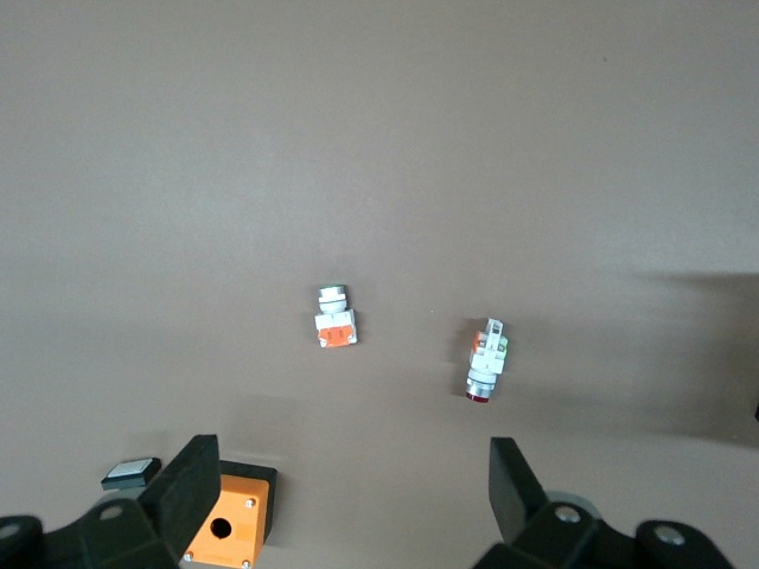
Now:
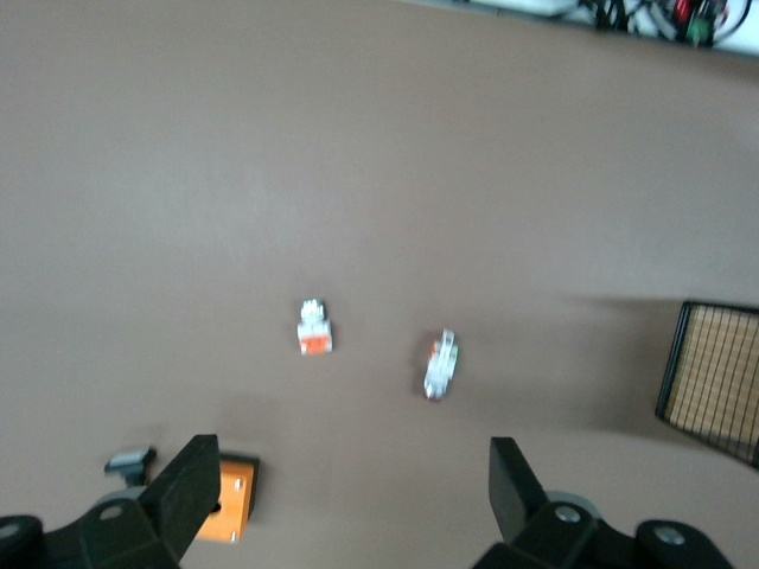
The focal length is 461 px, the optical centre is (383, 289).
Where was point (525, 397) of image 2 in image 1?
[591, 397]
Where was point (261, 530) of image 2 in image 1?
[278, 555]
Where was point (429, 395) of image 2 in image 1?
[474, 396]
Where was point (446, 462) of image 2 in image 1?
hidden
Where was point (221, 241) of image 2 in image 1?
[225, 219]
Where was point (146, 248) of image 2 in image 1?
[142, 230]
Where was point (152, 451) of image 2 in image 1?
[156, 463]
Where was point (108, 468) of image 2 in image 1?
[107, 480]
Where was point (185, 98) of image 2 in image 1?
[181, 56]
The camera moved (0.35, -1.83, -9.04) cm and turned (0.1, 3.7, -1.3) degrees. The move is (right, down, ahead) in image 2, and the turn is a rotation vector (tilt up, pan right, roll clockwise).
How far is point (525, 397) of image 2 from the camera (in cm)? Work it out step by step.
Match in image 1: (591, 397)
Lens distortion: small
Corrected for the turn = (591, 397) rotated by (-0.1, -3.7, 1.3) degrees = (554, 399)
Shift in x = 554 - 525 = 29 px
Pixels from centre = 554 - 383 = 171 px
Depth = (focal length * move right - pixels from centre * move ahead) / shift = (461 * 0.35 - 171 * (-9.04)) / 29 = (161.35 - (-1545.84)) / 29 = 1707.19 / 29 = 58.9 cm
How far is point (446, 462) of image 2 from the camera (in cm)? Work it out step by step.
Match in image 1: hidden, so can't triangulate
Depth by eye: about 59.1 cm
